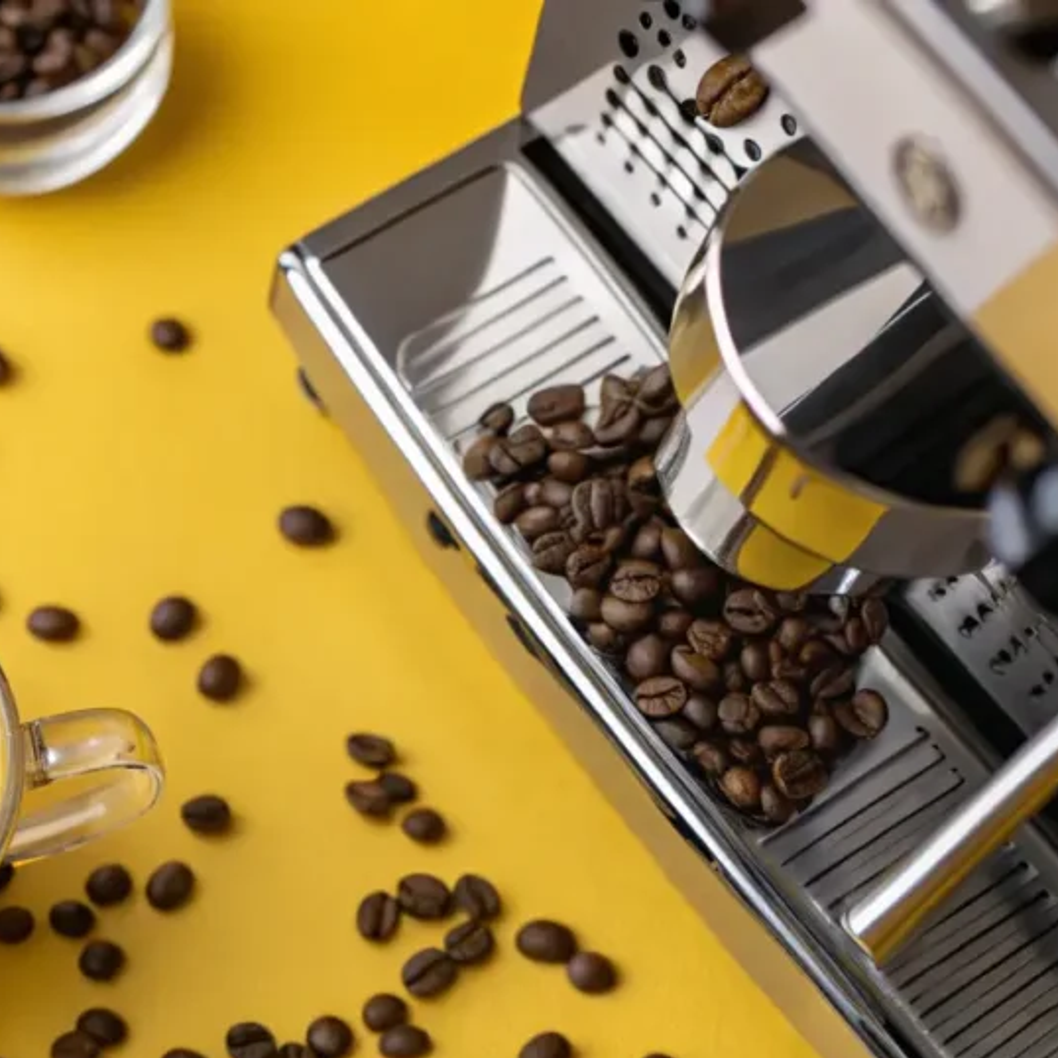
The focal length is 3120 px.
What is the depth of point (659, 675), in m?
0.564
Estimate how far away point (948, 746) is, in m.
0.567
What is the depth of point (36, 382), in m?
0.641
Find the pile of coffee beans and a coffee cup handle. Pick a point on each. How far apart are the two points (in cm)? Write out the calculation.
Pile of coffee beans: pixel (681, 600), depth ≈ 56.7 cm
Coffee cup handle: pixel (83, 779), depth ≈ 57.6 cm
Gap across the image ≈ 11.3 cm
Depth gap = 57.6 - 56.7 = 0.9 cm
Distance = √(gap across the image² + depth gap²) = √(11.3² + 0.9²) = 11.3 cm
